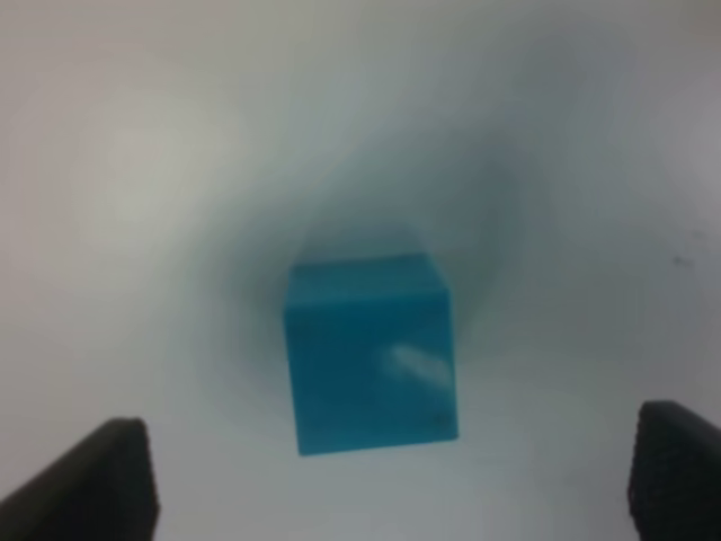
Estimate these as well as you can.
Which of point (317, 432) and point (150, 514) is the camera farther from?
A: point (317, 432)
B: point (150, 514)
A
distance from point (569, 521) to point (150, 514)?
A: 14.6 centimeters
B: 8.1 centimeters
A
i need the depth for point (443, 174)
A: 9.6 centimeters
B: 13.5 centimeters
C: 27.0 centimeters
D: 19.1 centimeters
D
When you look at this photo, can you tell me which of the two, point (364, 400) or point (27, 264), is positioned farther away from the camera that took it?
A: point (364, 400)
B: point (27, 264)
B
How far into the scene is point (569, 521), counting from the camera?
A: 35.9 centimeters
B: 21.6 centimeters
B
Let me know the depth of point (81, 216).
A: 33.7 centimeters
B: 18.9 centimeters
B
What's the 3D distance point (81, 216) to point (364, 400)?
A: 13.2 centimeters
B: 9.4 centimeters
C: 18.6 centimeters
B
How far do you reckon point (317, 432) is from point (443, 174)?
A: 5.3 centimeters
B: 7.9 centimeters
B
